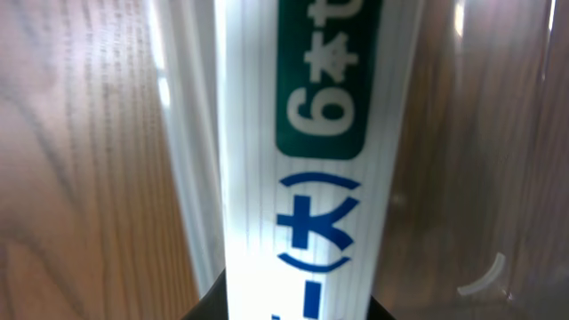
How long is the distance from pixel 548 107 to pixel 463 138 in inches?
2.03

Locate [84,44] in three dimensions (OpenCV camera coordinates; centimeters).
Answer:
(-10.7, -6.2, 15.5)

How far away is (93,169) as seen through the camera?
0.173 m

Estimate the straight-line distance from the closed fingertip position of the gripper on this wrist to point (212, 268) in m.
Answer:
0.113

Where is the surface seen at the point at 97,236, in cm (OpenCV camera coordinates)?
(-11.9, 5.0, 18.4)

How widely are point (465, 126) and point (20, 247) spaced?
28.9 centimetres

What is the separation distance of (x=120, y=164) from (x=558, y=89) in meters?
0.263

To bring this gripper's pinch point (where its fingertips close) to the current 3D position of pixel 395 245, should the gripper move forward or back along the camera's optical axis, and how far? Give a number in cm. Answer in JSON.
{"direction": "forward", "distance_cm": 9.6}

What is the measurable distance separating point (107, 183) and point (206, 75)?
9.1 cm

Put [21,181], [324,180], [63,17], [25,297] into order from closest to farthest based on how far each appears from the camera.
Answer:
[324,180]
[63,17]
[21,181]
[25,297]

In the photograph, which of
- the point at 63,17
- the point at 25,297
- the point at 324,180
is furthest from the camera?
the point at 25,297

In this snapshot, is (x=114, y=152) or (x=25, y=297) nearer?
(x=114, y=152)

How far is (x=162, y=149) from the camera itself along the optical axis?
0.171m

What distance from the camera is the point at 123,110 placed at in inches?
6.47

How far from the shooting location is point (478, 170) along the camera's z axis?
17.9cm

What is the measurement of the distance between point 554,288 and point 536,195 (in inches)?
2.99

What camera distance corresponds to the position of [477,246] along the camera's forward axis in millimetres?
193

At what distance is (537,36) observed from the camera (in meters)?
0.160

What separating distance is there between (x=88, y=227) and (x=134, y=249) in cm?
3.2

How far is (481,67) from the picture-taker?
163 millimetres

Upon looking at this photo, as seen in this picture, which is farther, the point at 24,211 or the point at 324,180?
the point at 24,211

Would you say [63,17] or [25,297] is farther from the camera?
[25,297]

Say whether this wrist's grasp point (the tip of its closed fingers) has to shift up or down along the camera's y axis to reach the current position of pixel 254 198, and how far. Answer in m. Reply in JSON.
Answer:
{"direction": "up", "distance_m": 0.028}

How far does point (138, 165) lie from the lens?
0.567 feet

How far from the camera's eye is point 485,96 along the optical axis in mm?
168

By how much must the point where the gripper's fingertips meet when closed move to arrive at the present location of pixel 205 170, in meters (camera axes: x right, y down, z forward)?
(-0.046, -0.028, 0.079)

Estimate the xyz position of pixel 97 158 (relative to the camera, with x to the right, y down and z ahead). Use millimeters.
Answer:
(-110, 0, 171)
